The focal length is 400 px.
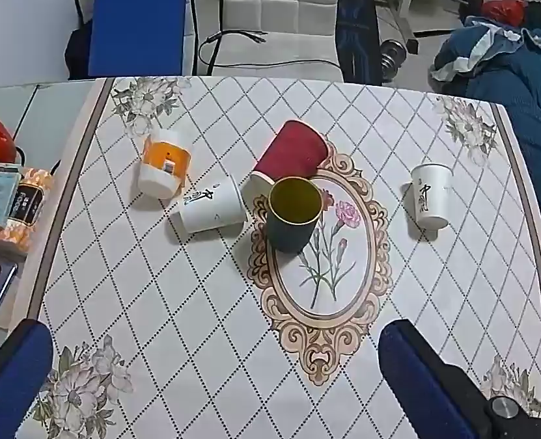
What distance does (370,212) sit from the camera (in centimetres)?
63.3

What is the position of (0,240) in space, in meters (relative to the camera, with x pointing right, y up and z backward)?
(-0.405, -0.036, -0.507)

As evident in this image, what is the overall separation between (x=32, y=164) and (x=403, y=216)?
66.0 centimetres

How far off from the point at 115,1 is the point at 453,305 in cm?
118.8

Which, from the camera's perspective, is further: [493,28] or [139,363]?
[493,28]

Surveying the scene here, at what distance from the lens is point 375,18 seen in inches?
71.63

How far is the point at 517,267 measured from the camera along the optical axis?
604 millimetres

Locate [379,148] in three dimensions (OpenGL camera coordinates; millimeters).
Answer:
(199, 125, -696)

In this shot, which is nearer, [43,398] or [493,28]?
[43,398]

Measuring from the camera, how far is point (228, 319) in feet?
1.76

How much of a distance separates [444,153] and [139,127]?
1.869ft

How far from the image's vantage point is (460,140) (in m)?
0.72

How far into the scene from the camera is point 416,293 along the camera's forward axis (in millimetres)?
573

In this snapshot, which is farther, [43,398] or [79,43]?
[79,43]

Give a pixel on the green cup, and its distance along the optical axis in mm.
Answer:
[295,214], 544 mm

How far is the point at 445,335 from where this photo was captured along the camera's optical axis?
54.4cm

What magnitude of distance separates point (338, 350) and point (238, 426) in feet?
0.55

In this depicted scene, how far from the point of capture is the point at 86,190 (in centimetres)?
61.3
